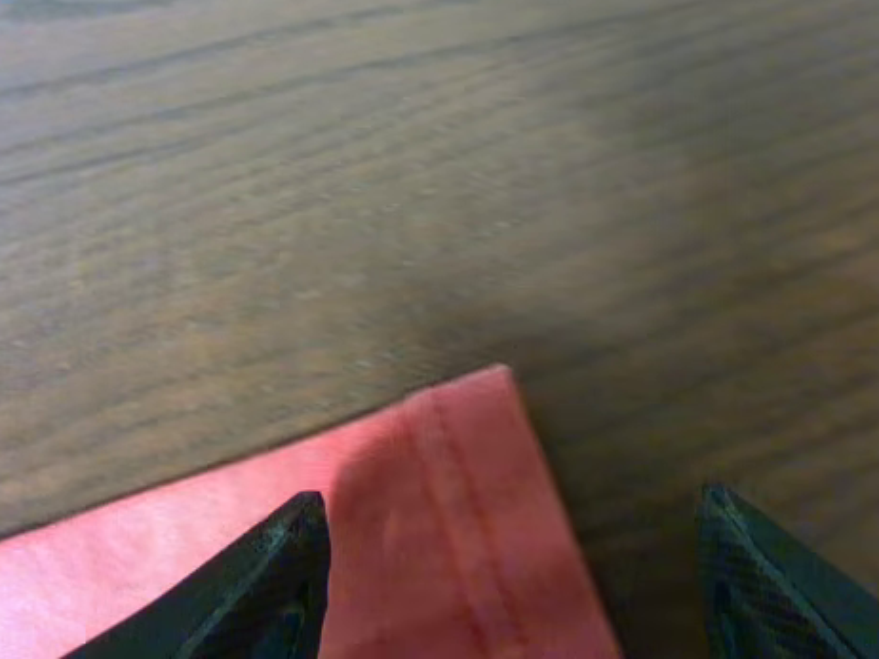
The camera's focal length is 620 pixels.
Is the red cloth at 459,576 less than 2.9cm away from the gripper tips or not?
Yes
